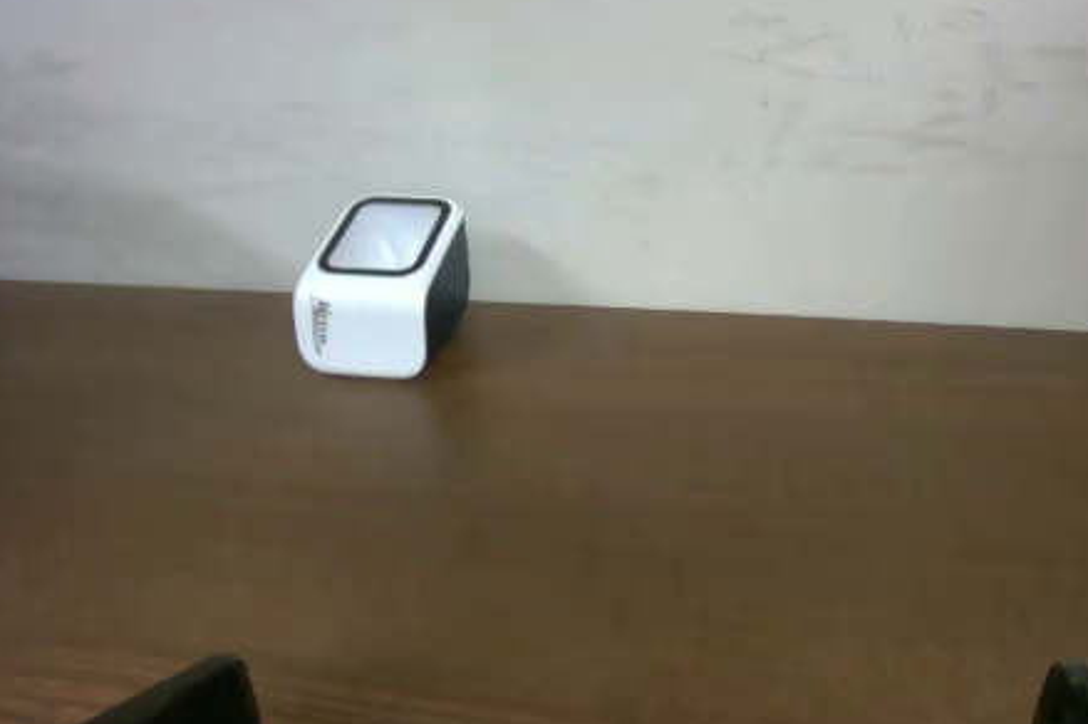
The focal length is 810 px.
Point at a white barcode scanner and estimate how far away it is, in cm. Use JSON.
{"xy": [382, 286], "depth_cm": 51.2}
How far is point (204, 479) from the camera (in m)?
0.436
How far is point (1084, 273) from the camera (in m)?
0.577
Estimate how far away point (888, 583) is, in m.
0.362
